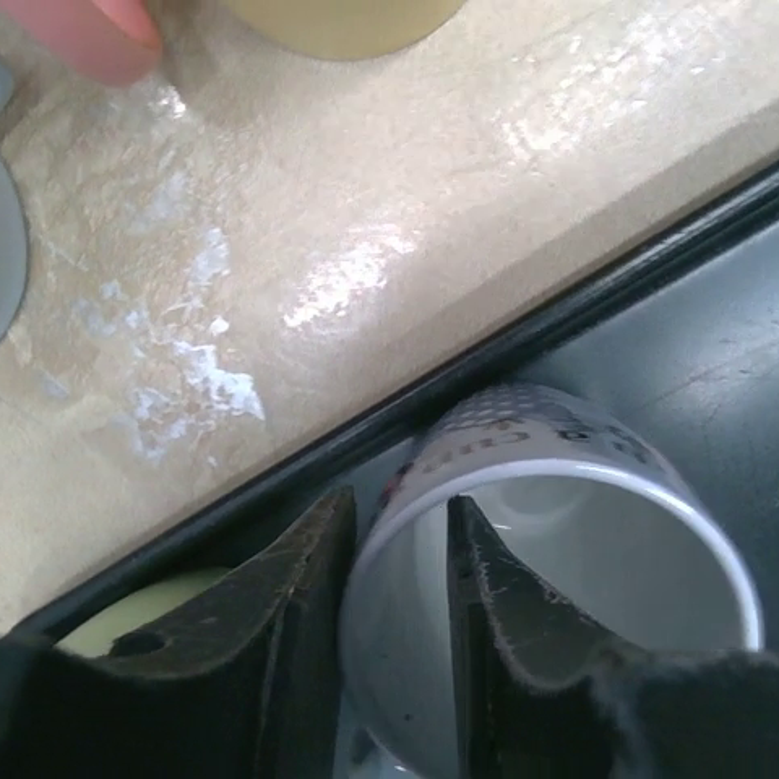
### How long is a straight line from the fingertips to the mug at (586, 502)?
6.4 centimeters

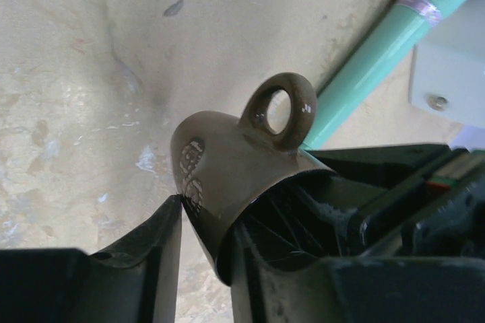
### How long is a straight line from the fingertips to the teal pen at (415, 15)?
23.0 centimeters

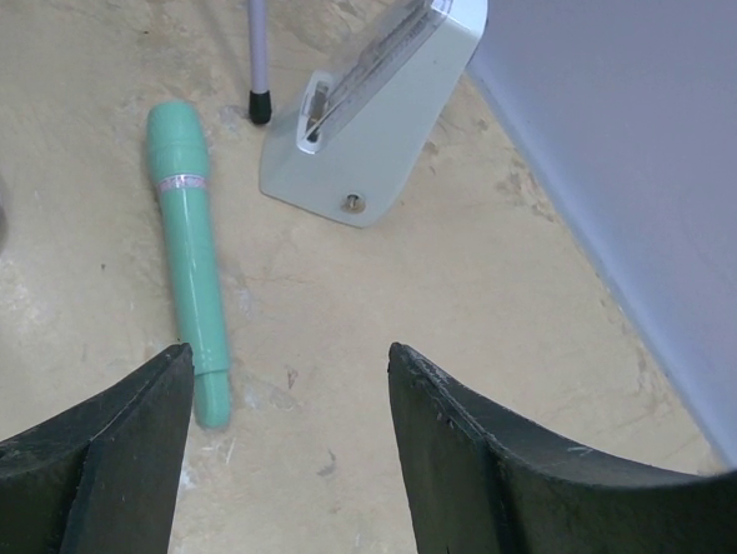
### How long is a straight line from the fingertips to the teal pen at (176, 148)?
28.3 centimeters

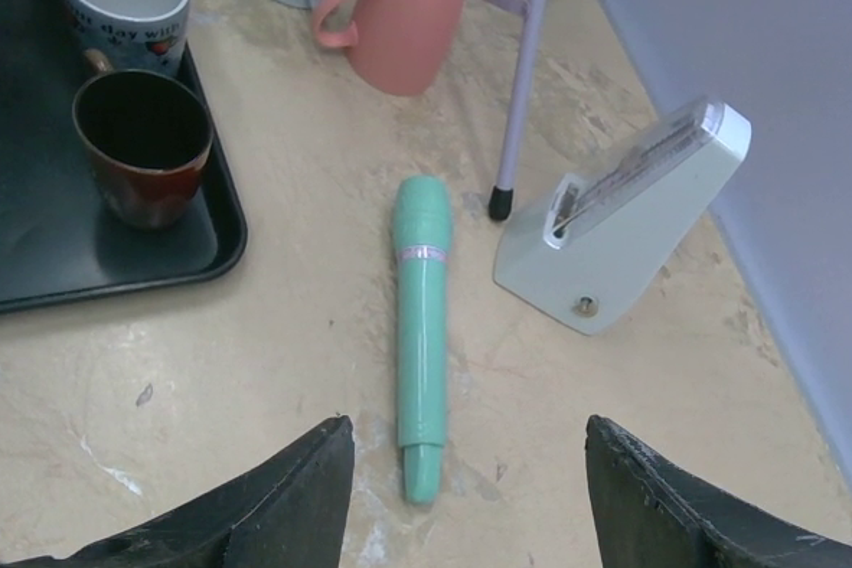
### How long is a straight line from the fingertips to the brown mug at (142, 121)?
33.3 centimeters

